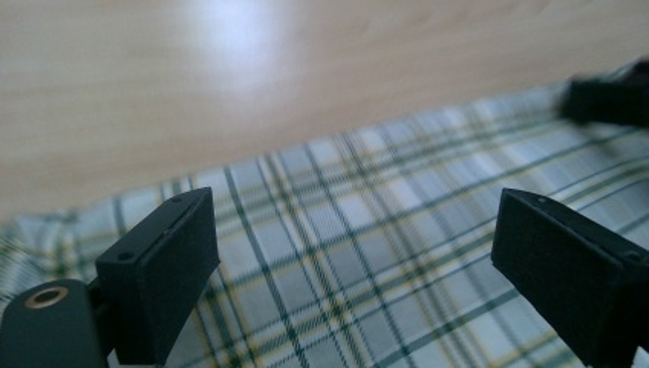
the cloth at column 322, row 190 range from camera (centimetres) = 14.3
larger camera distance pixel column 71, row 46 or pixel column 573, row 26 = pixel column 573, row 26
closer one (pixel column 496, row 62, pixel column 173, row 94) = pixel column 173, row 94
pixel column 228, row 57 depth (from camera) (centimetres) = 18.1
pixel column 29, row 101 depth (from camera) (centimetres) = 14.8
